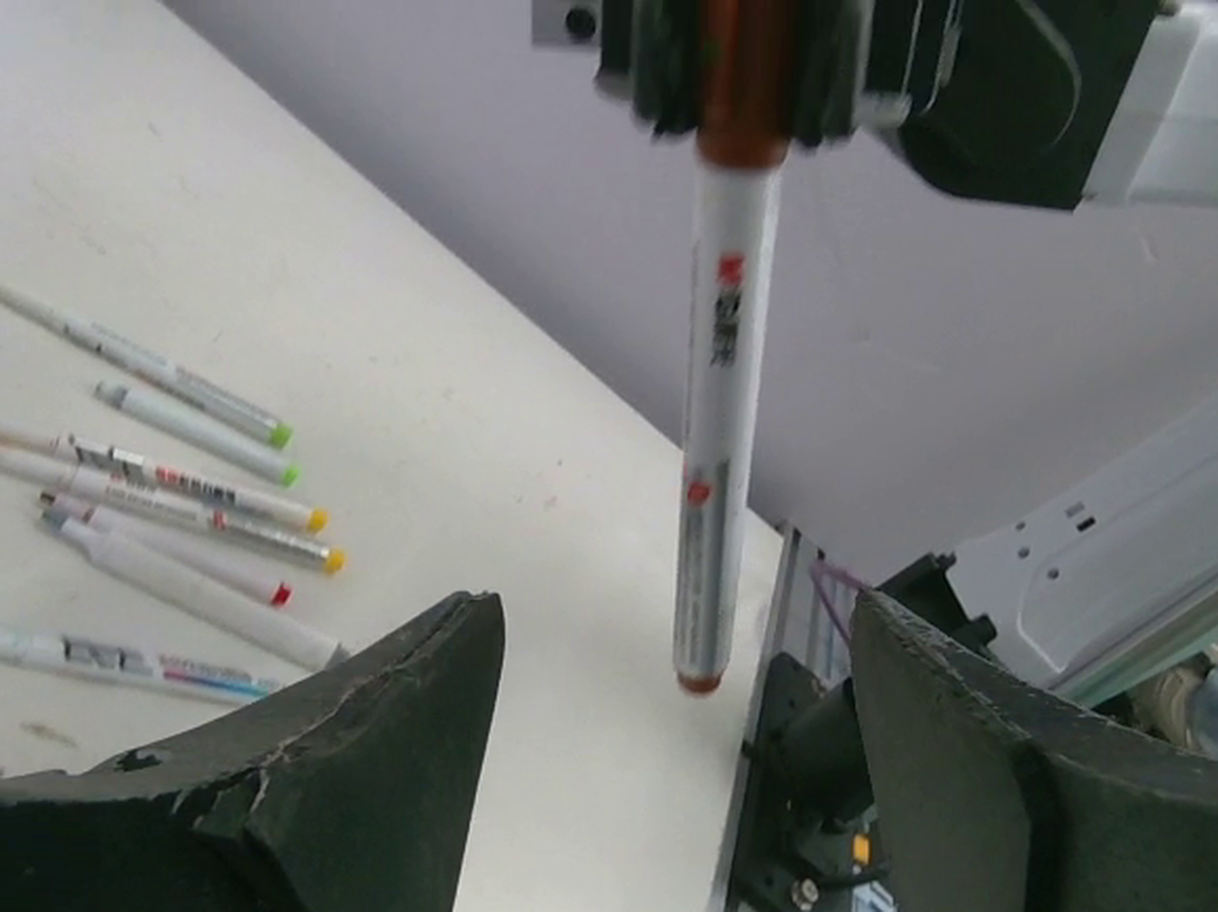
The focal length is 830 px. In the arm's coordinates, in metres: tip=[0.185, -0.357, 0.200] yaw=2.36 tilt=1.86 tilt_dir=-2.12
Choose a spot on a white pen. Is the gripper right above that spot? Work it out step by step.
White pen: pixel (91, 336)
Spot straight below the gripper: (672, 610)
Offset right in the picture: about -0.188 m
Offset up in the picture: about 0.209 m
Picture right, in the arm's axes = (cos(yaw), sin(yaw)) = (cos(2.36), sin(2.36)) = (-0.710, 0.704)
Picture up, in the arm's axes = (-sin(yaw), cos(yaw)) = (-0.704, -0.710)
Move = offset right * picture right + offset up * picture up = -0.188 * (-0.710, 0.704) + 0.209 * (-0.704, -0.710) = (-0.014, -0.281) m
Target = tip + move = (0.185, -0.357) + (-0.014, -0.281) = (0.171, -0.638) m
Length of the move = sqrt((-0.014)^2 + (-0.281)^2) = 0.281 m
Lined up (within 0.02 m)? 0.281 >= 0.02, so no
